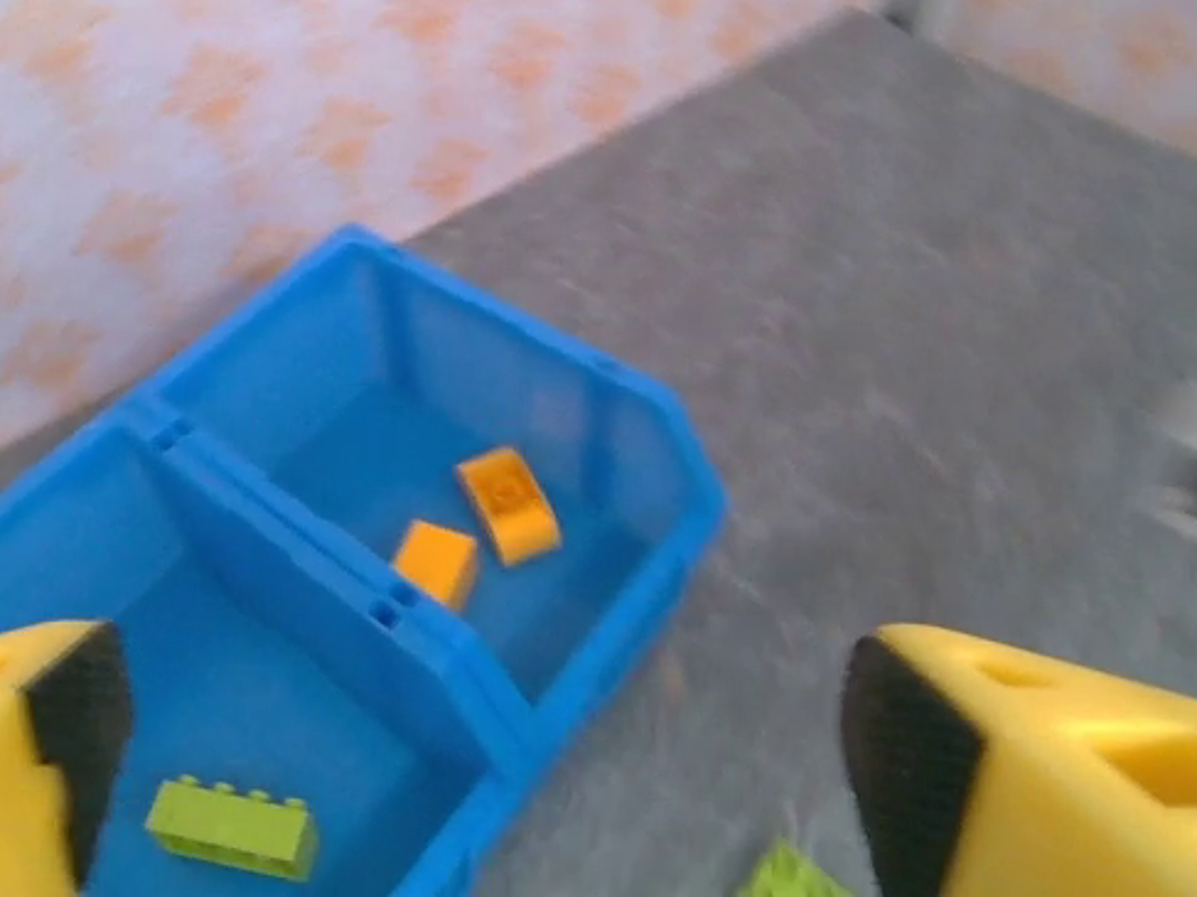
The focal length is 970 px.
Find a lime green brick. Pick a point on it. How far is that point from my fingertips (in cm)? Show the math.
Where the fingertips would meet: at (487, 667), depth ≈ 9.4 cm
Lime green brick: at (217, 824), depth ≈ 38.6 cm
Forward = object depth − fingertip depth = 38.6 − 9.4 = 29.2 cm
Right of the fingertips ≈ -10.5 cm
Down from the fingertips ≈ 17.2 cm
Straight-line distance = √(forward² + right² + down²) = √(29.2² + (-10.5)² + 17.2²) = 35.5 cm
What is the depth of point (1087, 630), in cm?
45.4
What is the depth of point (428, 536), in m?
0.47
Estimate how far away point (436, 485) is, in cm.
53.3
